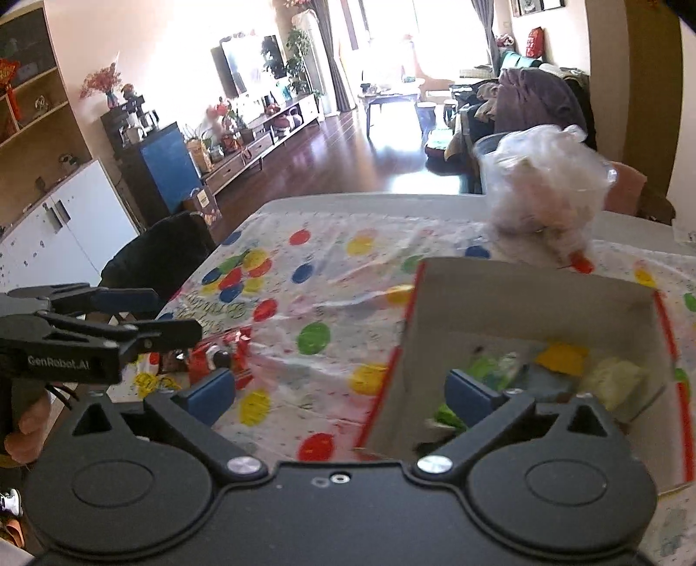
1. i need the depth for point (443, 78)
Measure in feet. A rough figure will do. Say it as you would aloud.
Twelve feet
2. So how far away from us is point (243, 225) in this picture? Measure in feet. A rough figure will do. Say it as you would aloud.
Two feet
3. Given point (317, 144) and point (599, 240), return the one closer to the camera.
Point (599, 240)
